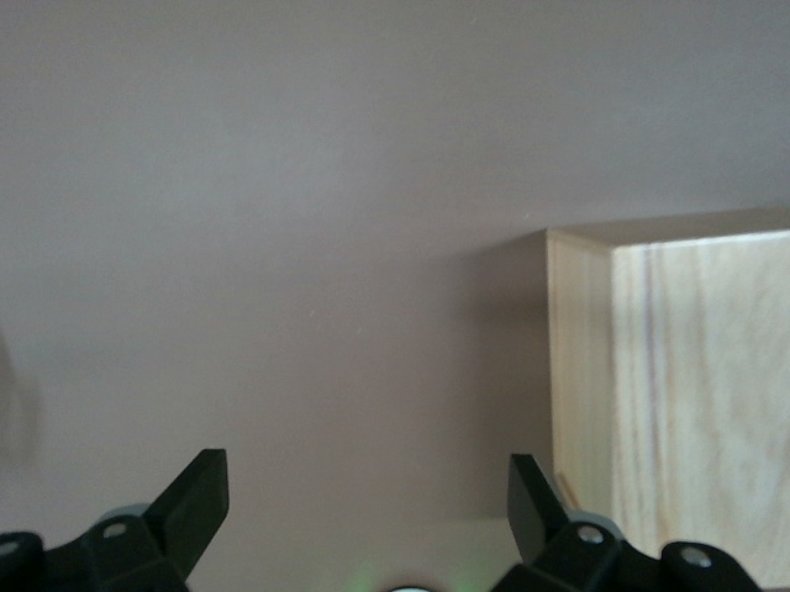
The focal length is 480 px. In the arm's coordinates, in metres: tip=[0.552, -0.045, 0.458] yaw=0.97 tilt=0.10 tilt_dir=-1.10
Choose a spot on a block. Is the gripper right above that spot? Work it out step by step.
Block: at (670, 307)
Where the gripper would land: (408, 286)
Gap right in the picture ≈ 0.228 m
Gap up in the picture ≈ 0.009 m (as if seen from straight overhead; perspective puts the point's pixel below the landing spot)
Picture right, in the arm's axes = (cos(yaw), sin(yaw)) = (cos(0.97), sin(0.97)) = (0.565, 0.825)
Picture up, in the arm's axes = (-sin(yaw), cos(yaw)) = (-0.825, 0.565)
Move = gap right × picture right + gap up × picture up = 0.228 × (0.565, 0.825) + 0.009 × (-0.825, 0.565) = (0.121, 0.193) m
Goal = tip + move = (0.552, -0.045) + (0.121, 0.193) = (0.673, 0.148) m
Distance to move = √(0.121² + 0.193²) = 0.228 m
Lined up (within 0.02 m)? 0.228 ≥ 0.02, so no
